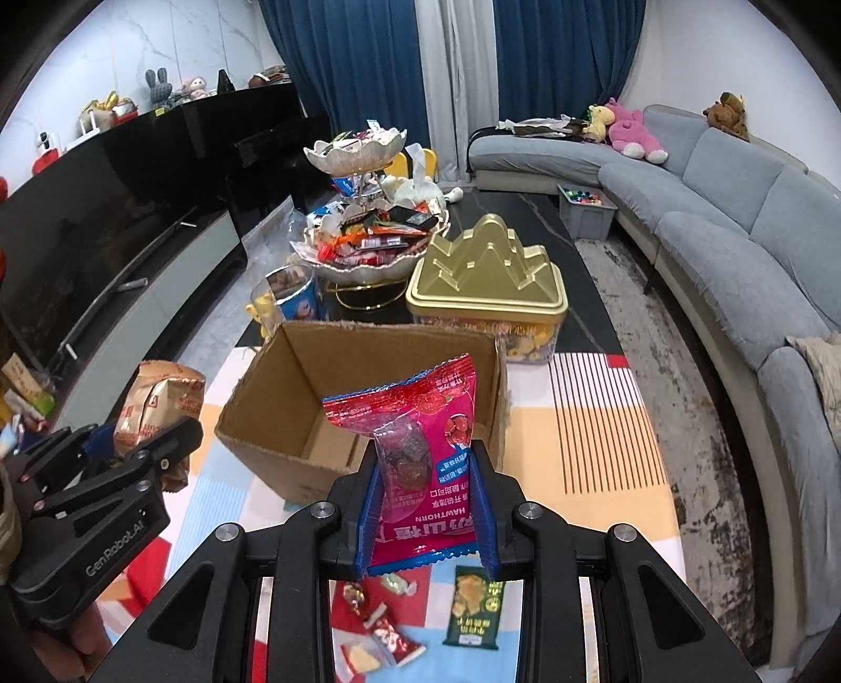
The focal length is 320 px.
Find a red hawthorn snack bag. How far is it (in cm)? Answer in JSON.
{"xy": [415, 436], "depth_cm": 10.6}
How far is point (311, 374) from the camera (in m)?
0.372
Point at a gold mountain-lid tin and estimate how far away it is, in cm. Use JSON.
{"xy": [488, 284], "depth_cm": 38.0}
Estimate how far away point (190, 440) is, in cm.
13.4
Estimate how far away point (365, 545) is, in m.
0.068
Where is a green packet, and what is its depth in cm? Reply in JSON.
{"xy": [473, 604], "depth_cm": 24.1}
